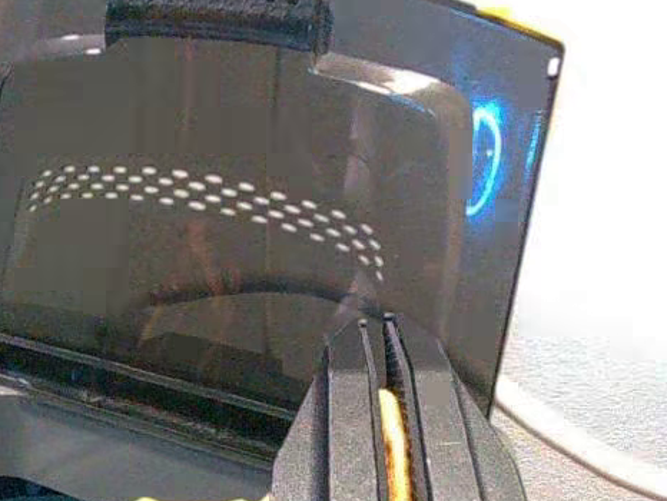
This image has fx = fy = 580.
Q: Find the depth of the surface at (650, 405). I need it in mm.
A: About 468 mm.
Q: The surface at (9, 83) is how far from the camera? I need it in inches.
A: 16.3 in or so.
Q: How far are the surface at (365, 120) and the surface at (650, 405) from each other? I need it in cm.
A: approx 33.3 cm
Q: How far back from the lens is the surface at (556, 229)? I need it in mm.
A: I'd say 475 mm.
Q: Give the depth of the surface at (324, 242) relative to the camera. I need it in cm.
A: 35.8 cm, roughly.
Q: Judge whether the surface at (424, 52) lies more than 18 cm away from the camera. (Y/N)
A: Y
